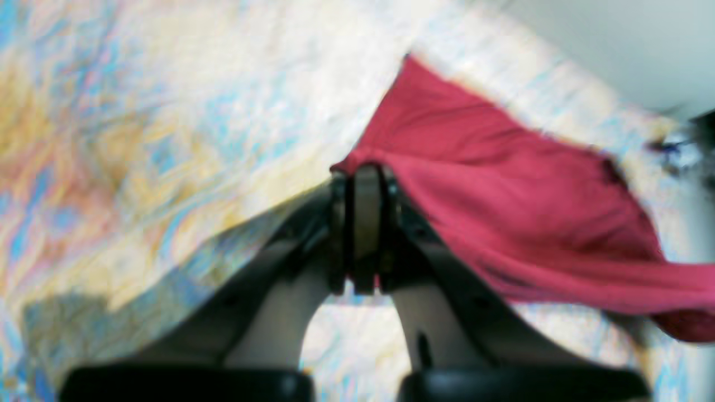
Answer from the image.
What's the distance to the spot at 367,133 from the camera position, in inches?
The camera is 13.6 inches from the spot at 367,133.
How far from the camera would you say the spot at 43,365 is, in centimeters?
Close to 18.1 centimeters.
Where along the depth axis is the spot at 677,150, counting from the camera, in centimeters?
It's 74.0 centimeters away.
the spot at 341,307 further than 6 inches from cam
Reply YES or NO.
YES
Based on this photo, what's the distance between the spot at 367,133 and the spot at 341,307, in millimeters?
That's roughly 189 millimeters.
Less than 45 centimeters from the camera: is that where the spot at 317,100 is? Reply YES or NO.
YES
